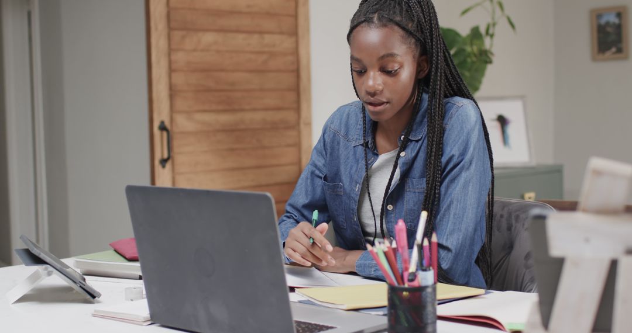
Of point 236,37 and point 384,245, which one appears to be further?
point 236,37

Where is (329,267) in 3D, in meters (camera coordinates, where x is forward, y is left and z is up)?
(1.47, -0.03, -0.21)

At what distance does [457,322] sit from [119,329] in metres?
0.52

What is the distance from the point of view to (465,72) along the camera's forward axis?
381 centimetres

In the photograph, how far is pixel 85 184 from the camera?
3.45 meters

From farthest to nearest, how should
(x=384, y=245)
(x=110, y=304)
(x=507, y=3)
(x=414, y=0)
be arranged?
(x=507, y=3) > (x=414, y=0) > (x=110, y=304) > (x=384, y=245)

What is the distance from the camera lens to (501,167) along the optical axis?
148 inches

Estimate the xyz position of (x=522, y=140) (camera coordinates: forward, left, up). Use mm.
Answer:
(3799, -1115, 140)

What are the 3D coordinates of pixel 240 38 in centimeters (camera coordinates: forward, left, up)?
(348, 37, 63)

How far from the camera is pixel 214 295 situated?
1010 mm

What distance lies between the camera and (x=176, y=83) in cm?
327

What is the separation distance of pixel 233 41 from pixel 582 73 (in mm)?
2661

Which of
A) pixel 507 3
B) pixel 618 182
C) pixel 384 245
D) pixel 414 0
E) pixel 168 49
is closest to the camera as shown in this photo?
pixel 618 182

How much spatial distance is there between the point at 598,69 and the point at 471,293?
4.05 meters

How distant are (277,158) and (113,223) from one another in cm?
88

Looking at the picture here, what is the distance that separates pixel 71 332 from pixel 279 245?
1.33ft

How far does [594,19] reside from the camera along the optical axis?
474 cm

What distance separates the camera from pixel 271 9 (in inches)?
140

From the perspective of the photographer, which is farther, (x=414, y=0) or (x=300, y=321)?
(x=414, y=0)

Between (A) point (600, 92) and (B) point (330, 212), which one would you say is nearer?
(B) point (330, 212)

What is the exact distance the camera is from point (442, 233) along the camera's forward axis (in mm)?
1430

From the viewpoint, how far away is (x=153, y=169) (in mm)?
3248

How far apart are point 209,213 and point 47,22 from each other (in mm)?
2977
